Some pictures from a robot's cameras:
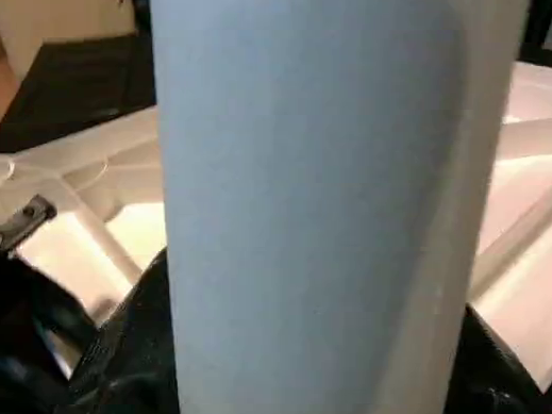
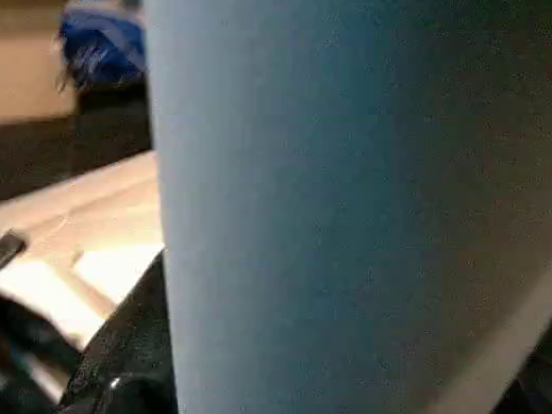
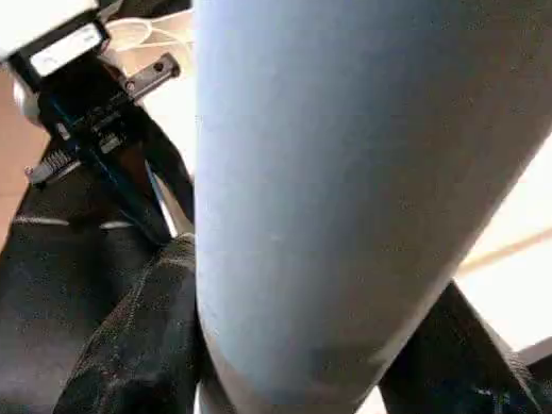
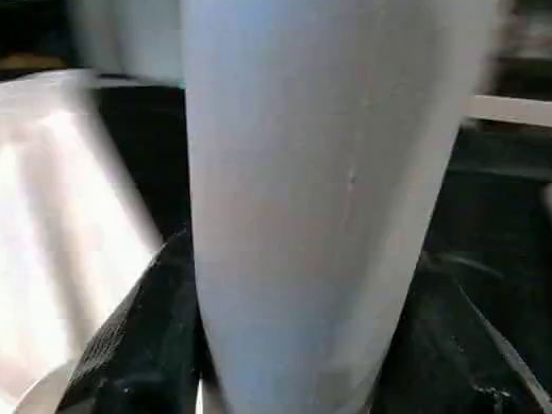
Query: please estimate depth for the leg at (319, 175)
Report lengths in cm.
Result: about 5.4 centimetres
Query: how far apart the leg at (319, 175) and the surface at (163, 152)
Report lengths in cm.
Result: about 40.6 centimetres
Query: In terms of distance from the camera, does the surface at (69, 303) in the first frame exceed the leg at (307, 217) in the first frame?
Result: yes
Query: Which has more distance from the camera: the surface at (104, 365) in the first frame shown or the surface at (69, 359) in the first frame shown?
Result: the surface at (69, 359) in the first frame shown
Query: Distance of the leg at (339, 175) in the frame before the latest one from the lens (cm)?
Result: about 4.6 centimetres
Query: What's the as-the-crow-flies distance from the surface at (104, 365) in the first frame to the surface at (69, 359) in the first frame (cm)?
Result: about 18.4 centimetres
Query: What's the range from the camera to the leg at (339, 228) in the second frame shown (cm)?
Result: about 4.7 centimetres
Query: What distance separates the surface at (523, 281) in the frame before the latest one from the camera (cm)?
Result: about 23.3 centimetres
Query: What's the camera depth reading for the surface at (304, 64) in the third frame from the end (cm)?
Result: about 4.1 centimetres
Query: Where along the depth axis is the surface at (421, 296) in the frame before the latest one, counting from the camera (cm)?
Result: about 6.3 centimetres
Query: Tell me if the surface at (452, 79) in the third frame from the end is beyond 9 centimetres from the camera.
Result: no
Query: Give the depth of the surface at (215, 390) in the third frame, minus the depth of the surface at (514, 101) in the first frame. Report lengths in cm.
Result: -34.7 centimetres
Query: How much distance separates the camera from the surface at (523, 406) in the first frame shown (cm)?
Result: about 6.5 centimetres
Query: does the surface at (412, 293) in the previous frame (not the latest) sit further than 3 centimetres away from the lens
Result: yes
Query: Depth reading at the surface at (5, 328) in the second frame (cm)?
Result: about 23.1 centimetres
